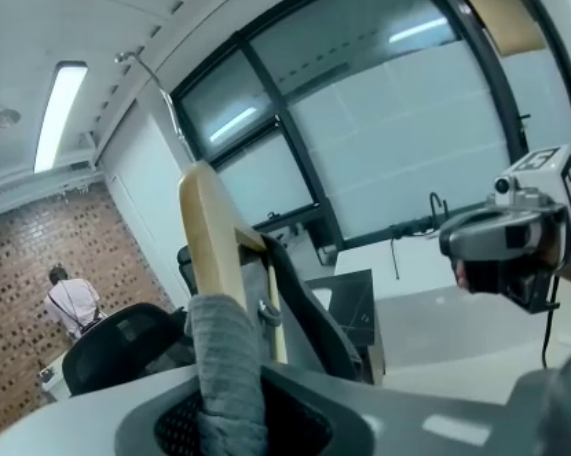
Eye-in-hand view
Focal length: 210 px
the surface at (76, 256) / the surface at (341, 239) distance = 278 cm
more distant: the surface at (103, 324) or the surface at (341, 239) = the surface at (341, 239)
lens-to-surface at (202, 100) distance = 184 cm
